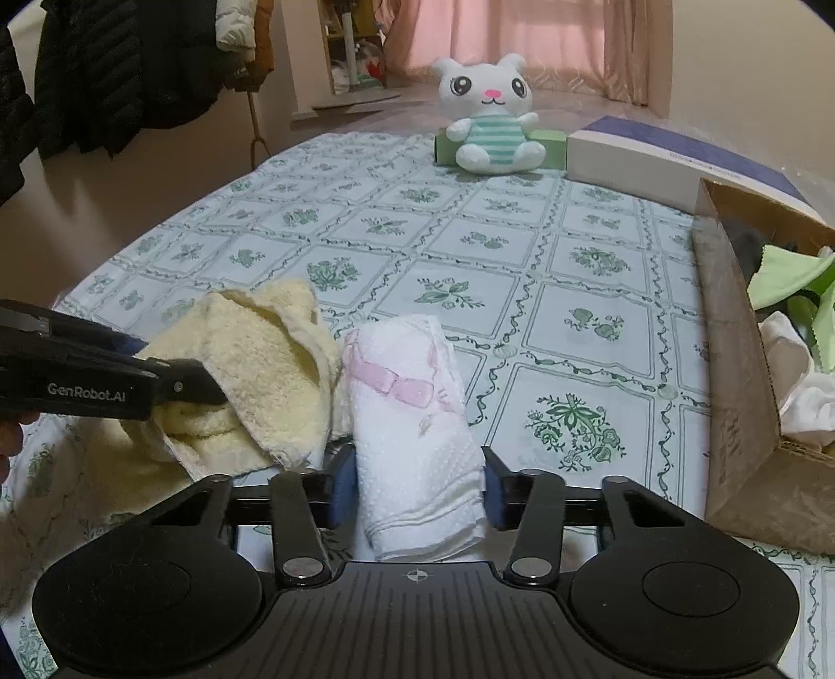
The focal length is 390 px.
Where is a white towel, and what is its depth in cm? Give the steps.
Pixel: (415, 418)
Endpoints: (354, 443), (473, 435)
Span in the image = sqrt((473 - 354)**2 + (443 - 435)**2) = 119 px
True span ~ 4.2 cm
Depth = focal length * true span / span in the image = 390 * 4.2 / 119 = 13.8 cm
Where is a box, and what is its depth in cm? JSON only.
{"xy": [741, 397], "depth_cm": 13.4}
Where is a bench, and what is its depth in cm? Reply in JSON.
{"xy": [470, 245], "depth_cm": 31.5}
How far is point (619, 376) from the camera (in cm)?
19.9
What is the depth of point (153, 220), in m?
1.09
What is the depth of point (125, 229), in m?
1.01
